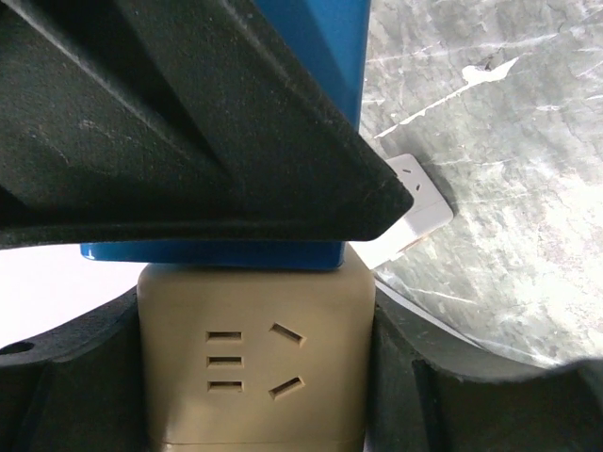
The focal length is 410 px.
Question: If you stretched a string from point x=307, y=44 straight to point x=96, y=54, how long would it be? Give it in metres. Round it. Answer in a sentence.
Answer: The estimated distance from point x=96, y=54 to point x=307, y=44 is 0.04 m.

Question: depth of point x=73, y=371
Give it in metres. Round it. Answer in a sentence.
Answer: Looking through the camera, point x=73, y=371 is about 0.07 m away.

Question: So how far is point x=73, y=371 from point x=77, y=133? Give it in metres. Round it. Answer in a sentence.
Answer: In the real scene, point x=73, y=371 and point x=77, y=133 are separated by 0.04 m, point to point.

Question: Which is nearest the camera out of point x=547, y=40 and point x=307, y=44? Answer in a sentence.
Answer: Out of point x=547, y=40 and point x=307, y=44, closest to the camera is point x=307, y=44.

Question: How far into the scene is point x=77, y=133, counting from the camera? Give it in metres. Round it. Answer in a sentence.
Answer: In camera coordinates, point x=77, y=133 has a depth of 0.07 m.

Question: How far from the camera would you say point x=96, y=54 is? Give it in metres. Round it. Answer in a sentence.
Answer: The distance from the camera to point x=96, y=54 is 0.06 m.

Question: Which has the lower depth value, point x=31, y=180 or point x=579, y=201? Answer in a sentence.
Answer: Looking at point x=31, y=180 and point x=579, y=201, the camera sits closer to point x=31, y=180.

